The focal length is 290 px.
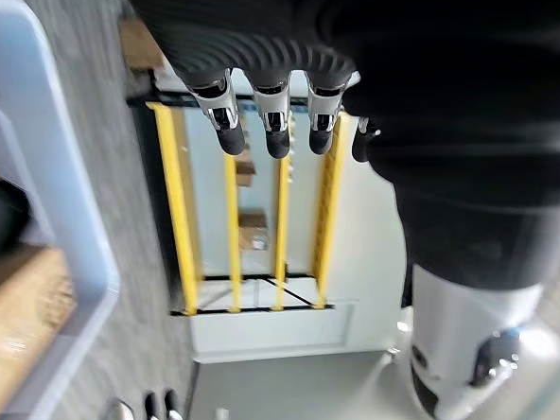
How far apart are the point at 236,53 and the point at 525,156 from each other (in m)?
0.070

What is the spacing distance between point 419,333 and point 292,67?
0.271 ft

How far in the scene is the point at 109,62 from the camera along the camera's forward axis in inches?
47.91

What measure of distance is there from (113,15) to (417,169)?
158.7 centimetres

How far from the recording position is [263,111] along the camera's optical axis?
16.3cm

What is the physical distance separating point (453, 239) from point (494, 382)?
0.044 metres

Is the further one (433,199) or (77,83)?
(77,83)

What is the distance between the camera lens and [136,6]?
0.073 metres

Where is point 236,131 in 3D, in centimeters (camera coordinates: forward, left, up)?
(17.2, 2.4, 4.5)

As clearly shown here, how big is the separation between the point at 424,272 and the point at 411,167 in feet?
0.091

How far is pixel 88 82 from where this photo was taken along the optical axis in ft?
3.570

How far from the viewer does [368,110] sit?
0.206ft

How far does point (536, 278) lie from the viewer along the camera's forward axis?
5.9 cm

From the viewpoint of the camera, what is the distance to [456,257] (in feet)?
0.206

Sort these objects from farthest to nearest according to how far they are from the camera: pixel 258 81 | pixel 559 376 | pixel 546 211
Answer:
pixel 559 376 → pixel 258 81 → pixel 546 211

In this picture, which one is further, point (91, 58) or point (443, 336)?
point (91, 58)

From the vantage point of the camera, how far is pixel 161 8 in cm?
7.1

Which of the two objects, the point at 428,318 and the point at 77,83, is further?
the point at 77,83

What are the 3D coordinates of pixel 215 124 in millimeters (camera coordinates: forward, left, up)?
(161, 34, 45)

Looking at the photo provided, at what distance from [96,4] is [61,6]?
0.224m

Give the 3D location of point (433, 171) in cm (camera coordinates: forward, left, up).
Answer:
(5.8, -3.0, 0.8)

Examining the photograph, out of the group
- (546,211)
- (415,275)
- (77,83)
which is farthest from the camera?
(77,83)

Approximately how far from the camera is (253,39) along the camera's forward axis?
74 mm
